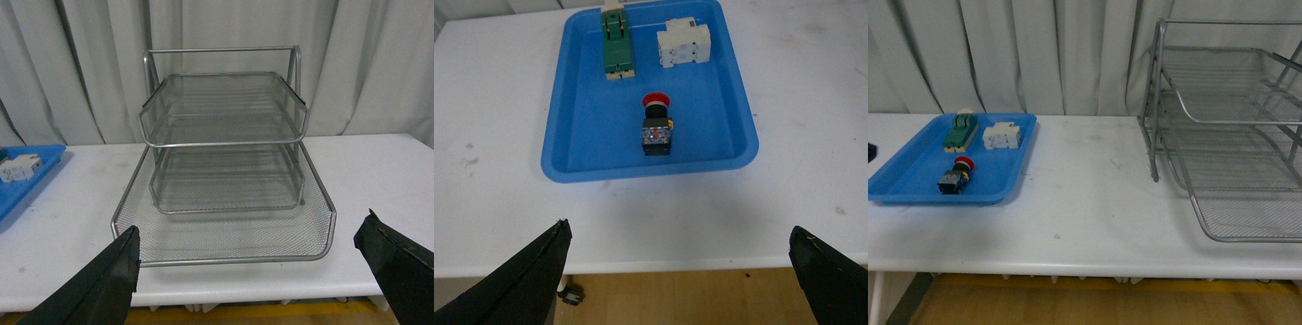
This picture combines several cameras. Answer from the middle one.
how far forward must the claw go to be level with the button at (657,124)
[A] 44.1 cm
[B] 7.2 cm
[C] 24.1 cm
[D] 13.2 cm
C
